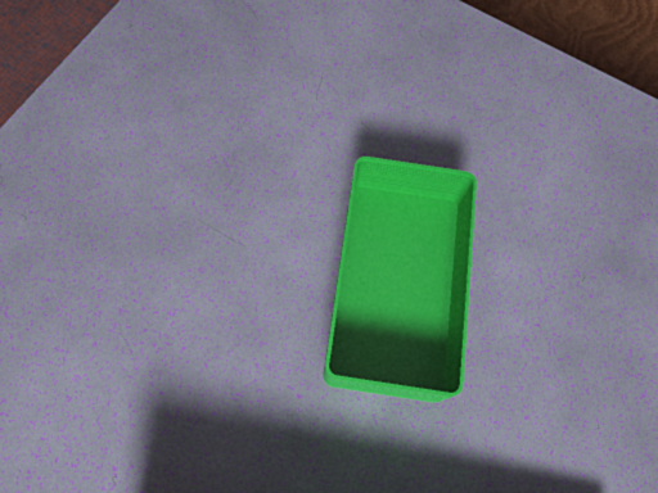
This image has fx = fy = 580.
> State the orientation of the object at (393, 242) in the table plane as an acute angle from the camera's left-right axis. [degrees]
82°.
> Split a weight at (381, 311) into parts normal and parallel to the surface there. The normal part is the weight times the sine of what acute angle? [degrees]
90°.
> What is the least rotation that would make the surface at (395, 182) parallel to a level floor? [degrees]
90°.
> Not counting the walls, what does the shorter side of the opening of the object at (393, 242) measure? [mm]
57 mm.
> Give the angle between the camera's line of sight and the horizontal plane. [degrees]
70°.
